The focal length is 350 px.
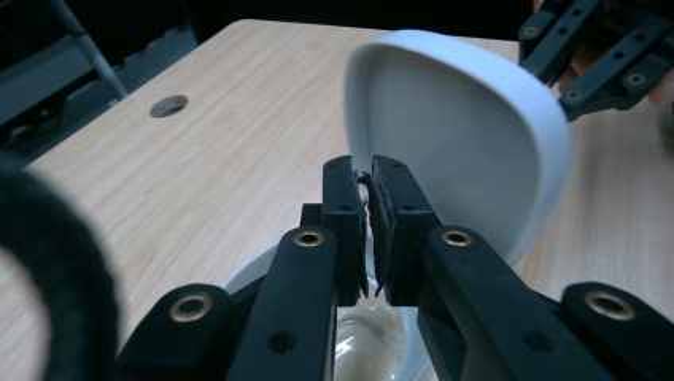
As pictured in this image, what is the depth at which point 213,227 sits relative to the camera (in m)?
0.30

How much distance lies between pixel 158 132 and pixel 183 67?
0.15 meters

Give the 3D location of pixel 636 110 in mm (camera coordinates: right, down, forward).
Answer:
(283, -76, 324)

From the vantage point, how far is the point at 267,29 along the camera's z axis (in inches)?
21.86

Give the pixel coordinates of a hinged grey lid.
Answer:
(453, 135)

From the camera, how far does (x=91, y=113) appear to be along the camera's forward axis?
163.7 centimetres

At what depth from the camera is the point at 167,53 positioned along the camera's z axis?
192.4 cm

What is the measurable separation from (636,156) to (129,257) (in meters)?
0.43

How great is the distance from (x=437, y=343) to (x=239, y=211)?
0.26m

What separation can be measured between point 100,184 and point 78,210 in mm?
33

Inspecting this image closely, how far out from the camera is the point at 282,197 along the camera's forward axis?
1.013 ft

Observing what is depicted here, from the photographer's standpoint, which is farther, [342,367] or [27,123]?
[27,123]

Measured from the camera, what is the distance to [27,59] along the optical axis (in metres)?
1.40

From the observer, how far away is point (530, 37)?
0.558 feet

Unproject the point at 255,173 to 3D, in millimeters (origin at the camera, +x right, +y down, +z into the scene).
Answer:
(-79, -16, 334)

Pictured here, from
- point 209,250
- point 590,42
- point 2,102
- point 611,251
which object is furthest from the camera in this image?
point 2,102

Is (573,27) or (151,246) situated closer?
(573,27)

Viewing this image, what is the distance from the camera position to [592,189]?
0.885 ft
